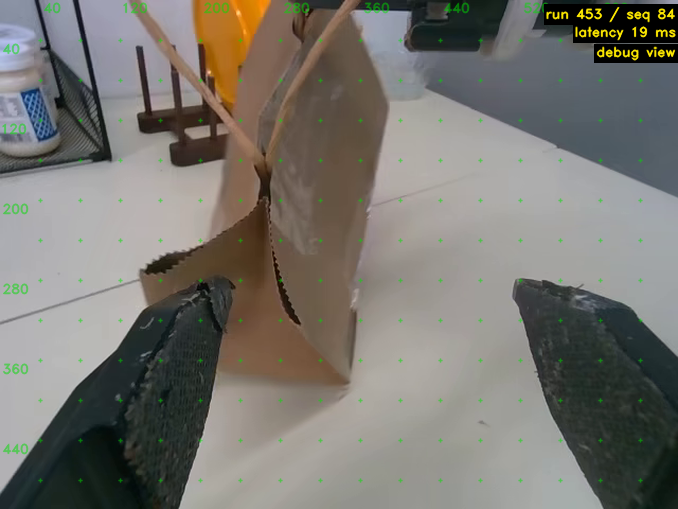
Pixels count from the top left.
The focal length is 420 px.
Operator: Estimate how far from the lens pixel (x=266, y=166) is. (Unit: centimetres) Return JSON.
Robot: {"result_cm": 14.1}
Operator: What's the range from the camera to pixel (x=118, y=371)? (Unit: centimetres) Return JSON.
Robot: {"result_cm": 6.3}
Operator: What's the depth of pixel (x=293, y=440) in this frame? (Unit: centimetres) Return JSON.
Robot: {"result_cm": 23.0}
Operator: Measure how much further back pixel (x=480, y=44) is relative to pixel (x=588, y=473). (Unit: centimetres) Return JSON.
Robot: {"result_cm": 10.2}
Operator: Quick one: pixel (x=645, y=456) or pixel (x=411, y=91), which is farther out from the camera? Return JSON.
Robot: {"result": "pixel (x=411, y=91)"}
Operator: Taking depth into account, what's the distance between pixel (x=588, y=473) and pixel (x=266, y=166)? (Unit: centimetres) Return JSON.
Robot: {"result_cm": 11.8}
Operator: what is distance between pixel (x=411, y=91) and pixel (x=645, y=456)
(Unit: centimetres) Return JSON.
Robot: {"result_cm": 77.4}
